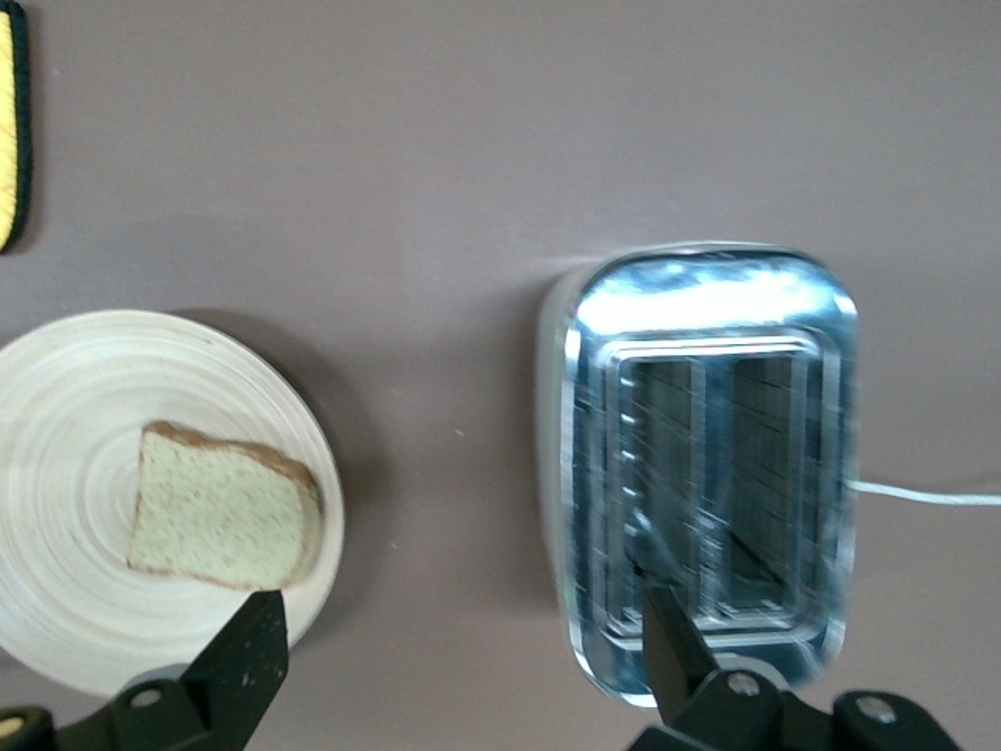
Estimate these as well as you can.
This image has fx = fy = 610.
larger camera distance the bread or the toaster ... the bread
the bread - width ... 5.7 inches
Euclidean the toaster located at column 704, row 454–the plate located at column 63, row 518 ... 19.3 inches
